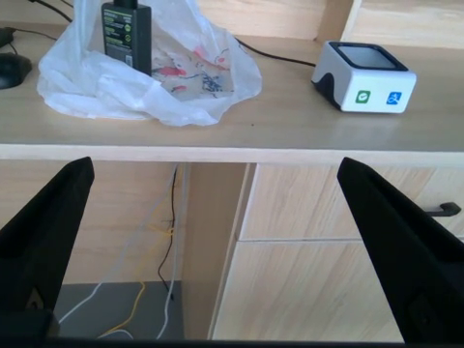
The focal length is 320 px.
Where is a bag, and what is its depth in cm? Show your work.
Location: (207, 76)
Endpoints: (40, 62), (254, 62)
Apparent size = 254 − 40 = 214 px
True size ≈ 30.1 cm
Distance from the camera = focal length × true size / apparent size = 320 × 30.1 / 214 = 45.0 cm
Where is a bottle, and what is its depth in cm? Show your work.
Location: (128, 15)
Endpoints: (103, 37), (151, 37)
Apparent size = 151 − 103 = 48 px
True size ≈ 6.7 cm
Distance from the camera = focal length × true size / apparent size = 320 × 6.7 / 48 = 44.7 cm
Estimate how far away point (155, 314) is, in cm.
114.9
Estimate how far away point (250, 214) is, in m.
0.411
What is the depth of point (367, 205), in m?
0.112
